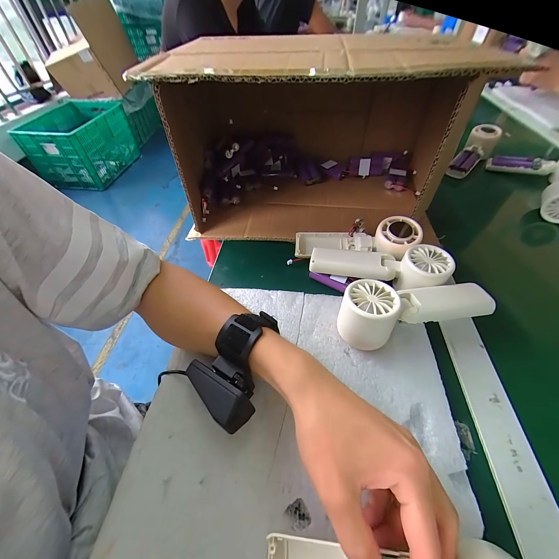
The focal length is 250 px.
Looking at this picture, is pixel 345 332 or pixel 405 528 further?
pixel 345 332

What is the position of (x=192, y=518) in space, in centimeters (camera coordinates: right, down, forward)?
(-6.6, 18.0, 19.1)

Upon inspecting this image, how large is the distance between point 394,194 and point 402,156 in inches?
3.75

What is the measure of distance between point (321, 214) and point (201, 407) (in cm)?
35.8

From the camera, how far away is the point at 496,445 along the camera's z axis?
0.226 meters

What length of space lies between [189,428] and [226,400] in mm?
62

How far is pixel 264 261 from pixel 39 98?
2.708m

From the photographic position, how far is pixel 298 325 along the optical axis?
296 millimetres

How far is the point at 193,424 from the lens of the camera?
232 mm

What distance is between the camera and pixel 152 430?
9.07 inches

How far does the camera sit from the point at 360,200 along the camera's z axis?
46.7 cm

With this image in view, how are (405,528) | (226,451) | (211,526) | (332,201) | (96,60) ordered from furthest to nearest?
(96,60), (332,201), (226,451), (211,526), (405,528)

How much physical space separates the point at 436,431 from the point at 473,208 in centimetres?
59.8

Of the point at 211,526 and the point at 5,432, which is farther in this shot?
the point at 211,526

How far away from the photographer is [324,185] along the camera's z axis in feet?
1.634

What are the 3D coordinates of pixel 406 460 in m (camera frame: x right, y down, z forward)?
(0.075, 0.107, 0.149)

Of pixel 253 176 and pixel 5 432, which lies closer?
pixel 5 432

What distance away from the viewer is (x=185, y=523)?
189 millimetres

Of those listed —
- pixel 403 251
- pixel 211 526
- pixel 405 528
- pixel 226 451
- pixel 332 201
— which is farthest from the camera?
pixel 332 201

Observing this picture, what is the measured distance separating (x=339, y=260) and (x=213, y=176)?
1.053 feet

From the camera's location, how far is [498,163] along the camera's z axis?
53.8 centimetres

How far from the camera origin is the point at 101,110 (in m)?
1.927

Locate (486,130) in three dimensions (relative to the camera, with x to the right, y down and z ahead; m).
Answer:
(0.452, -0.325, 0.553)
